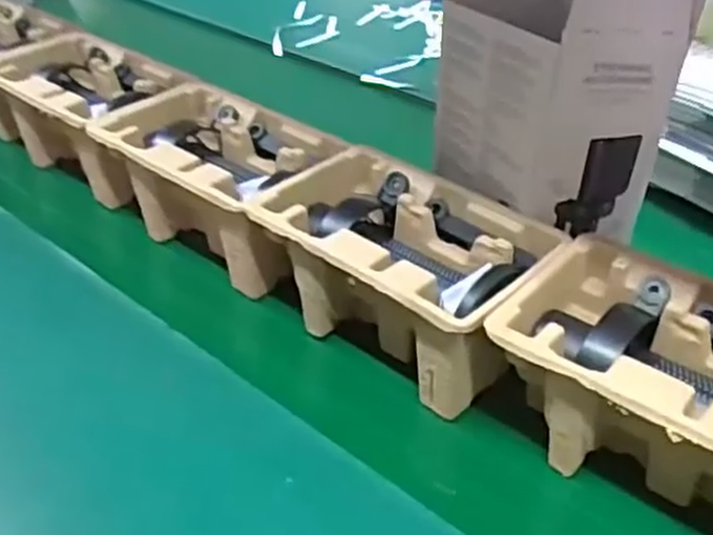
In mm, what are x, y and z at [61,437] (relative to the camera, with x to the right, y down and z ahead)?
(-213, 123, 593)

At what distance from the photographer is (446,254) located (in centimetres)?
64.7

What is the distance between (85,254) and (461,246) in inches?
19.58

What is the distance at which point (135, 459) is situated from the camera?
57.9cm

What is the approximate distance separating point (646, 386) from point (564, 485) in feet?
0.390

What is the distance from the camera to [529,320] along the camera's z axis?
543mm

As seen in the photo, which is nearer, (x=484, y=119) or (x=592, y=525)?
(x=592, y=525)

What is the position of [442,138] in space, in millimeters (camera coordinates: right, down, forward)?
(78, -116, 715)

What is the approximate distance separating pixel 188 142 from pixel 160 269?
0.435 ft

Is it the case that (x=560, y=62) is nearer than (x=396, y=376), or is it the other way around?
(x=560, y=62)

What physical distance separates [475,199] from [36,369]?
37.5 cm

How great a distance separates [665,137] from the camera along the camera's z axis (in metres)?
0.827

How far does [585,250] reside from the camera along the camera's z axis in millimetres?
578

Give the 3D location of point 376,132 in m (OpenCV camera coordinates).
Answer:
(0.030, -0.195, 1.160)

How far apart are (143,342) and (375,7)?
88.2cm

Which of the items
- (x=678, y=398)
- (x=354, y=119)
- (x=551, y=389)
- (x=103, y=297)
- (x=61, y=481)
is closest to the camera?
(x=678, y=398)

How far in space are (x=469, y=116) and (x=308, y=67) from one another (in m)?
0.572

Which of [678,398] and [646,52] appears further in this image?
[646,52]

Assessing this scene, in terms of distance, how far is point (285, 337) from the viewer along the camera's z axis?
71.4 cm

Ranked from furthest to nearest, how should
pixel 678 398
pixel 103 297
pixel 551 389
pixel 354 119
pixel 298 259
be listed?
pixel 354 119
pixel 103 297
pixel 298 259
pixel 551 389
pixel 678 398

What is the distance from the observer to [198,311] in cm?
78.7

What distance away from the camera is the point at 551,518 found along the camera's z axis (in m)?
0.540

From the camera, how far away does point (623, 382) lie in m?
0.470
